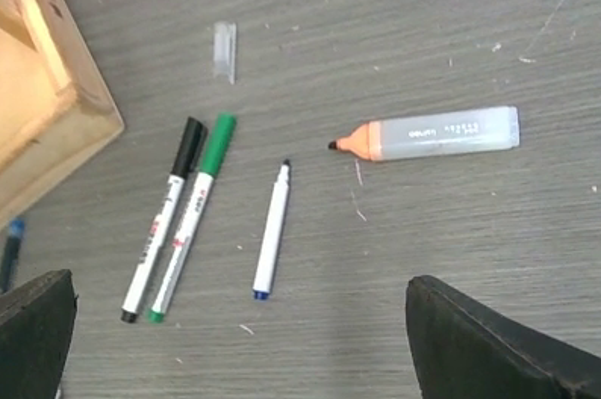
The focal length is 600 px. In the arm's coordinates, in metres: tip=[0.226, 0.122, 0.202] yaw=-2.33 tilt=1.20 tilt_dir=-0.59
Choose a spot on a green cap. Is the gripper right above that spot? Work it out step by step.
Green cap: pixel (218, 141)
Where the gripper would land: (388, 344)
Gap right in the image ≈ -0.097 m
Gap up in the image ≈ 0.131 m
Image right, in the arm's axes = (cos(yaw), sin(yaw)) = (cos(-2.33), sin(-2.33)) = (-0.688, -0.725)
Image up, in the arm's axes = (-sin(yaw), cos(yaw)) = (0.725, -0.688)
Move = gap right × image right + gap up × image up = -0.097 × (-0.688, -0.725) + 0.131 × (0.725, -0.688) = (0.162, -0.020) m
Target = tip + move = (0.226, 0.122) + (0.162, -0.020) = (0.388, 0.102) m
Length of the move = √(0.162² + (-0.020)²) = 0.163 m
Lined up (within 0.02 m)? 0.163 ≥ 0.02, so no
